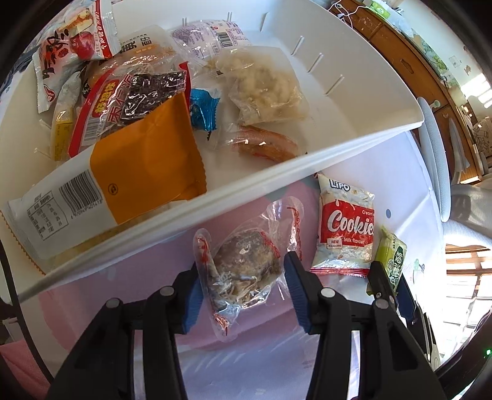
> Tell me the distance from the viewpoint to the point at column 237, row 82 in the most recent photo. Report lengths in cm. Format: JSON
{"answer_cm": 12.0}
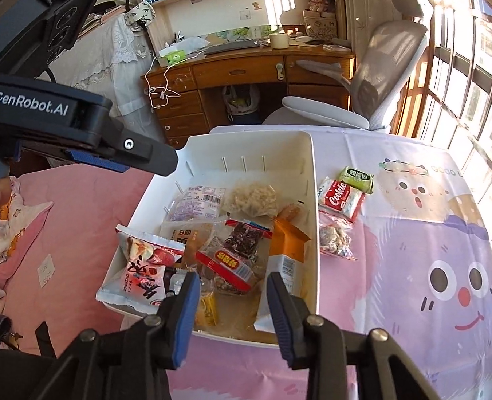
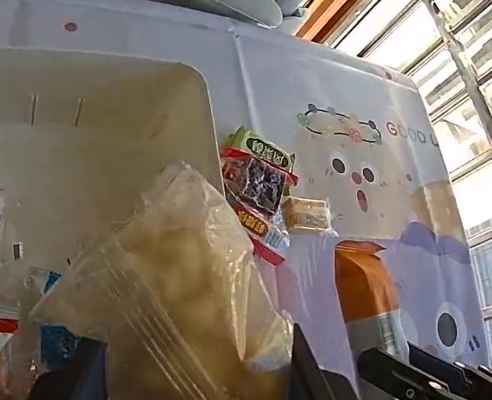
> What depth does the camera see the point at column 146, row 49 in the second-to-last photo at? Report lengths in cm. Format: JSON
{"answer_cm": 114.0}
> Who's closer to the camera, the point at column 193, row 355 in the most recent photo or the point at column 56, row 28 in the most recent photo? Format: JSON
{"answer": "point at column 193, row 355 in the most recent photo"}
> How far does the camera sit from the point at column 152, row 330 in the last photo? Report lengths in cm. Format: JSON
{"answer_cm": 10.5}
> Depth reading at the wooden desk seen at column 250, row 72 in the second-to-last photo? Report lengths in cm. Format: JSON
{"answer_cm": 101.3}
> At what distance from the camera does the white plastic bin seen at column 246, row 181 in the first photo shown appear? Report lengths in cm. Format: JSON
{"answer_cm": 4.9}
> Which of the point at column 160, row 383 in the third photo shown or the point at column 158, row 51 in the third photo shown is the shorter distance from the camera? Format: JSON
{"answer": "point at column 160, row 383 in the third photo shown"}
